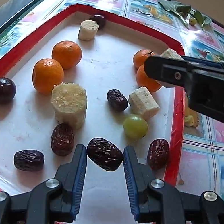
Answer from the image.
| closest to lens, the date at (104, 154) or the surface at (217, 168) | The date at (104, 154). |
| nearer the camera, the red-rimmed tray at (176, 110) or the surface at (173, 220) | The surface at (173, 220). |
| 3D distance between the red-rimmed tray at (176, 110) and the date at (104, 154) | 11.1 cm. |
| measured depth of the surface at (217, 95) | 8.2 cm. |
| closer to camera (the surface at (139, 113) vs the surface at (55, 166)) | The surface at (55, 166). |
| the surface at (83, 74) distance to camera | 20.3 cm. |
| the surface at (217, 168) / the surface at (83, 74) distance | 19.8 cm. |
